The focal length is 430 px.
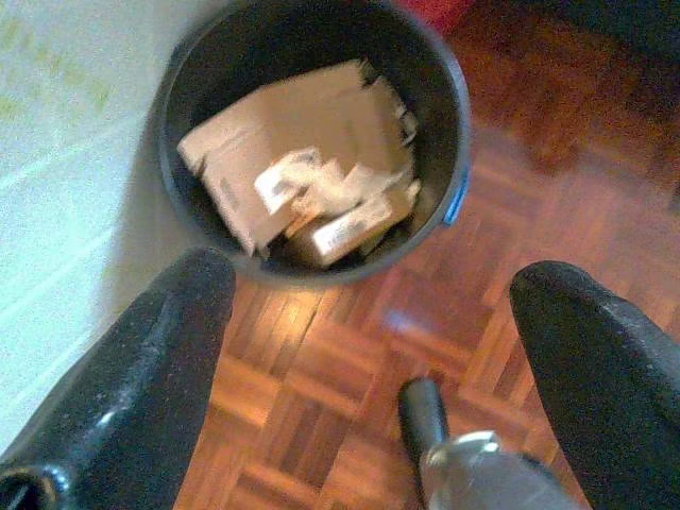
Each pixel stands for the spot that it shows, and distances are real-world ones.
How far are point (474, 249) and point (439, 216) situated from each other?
0.997ft

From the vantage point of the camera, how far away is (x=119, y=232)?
438mm

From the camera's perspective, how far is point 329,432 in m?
0.646

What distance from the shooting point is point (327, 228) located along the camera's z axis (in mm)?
487

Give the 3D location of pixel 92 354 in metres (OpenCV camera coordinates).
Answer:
(-0.037, 0.014, 0.063)

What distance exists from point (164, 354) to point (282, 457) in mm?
654

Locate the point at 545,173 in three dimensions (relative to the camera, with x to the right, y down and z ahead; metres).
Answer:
(0.317, -0.132, 0.668)

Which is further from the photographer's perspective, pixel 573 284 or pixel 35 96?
pixel 35 96

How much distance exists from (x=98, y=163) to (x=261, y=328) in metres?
0.367

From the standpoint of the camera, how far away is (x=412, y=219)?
1.495 feet

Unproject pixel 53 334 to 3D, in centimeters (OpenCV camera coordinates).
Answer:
(-28.9, 7.6, 42.3)

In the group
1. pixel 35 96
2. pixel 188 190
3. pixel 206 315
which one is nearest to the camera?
pixel 206 315

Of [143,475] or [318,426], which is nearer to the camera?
[143,475]

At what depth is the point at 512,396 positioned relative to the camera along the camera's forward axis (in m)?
0.639

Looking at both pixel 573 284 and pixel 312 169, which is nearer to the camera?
pixel 573 284

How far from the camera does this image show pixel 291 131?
1.630 ft

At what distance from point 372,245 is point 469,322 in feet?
0.800

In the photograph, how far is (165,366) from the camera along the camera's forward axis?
0.064 metres

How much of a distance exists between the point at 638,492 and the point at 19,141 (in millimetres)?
380

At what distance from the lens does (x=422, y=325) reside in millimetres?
656

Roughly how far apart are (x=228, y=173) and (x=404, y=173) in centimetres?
19.8

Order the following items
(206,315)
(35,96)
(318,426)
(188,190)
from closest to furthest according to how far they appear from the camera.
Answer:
(206,315)
(35,96)
(188,190)
(318,426)

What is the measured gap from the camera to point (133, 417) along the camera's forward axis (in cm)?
5.7
